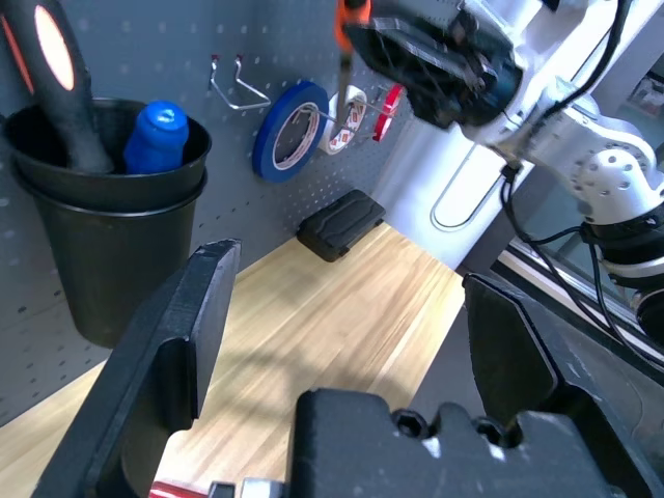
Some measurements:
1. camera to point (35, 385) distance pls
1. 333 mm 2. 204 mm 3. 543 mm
1.
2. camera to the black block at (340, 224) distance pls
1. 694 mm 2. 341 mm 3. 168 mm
1.
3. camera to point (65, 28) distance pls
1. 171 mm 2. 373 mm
1.
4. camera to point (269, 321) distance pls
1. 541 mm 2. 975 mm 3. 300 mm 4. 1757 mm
1.
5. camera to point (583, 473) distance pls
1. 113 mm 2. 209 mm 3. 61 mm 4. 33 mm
3.
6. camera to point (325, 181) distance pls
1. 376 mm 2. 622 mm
2.
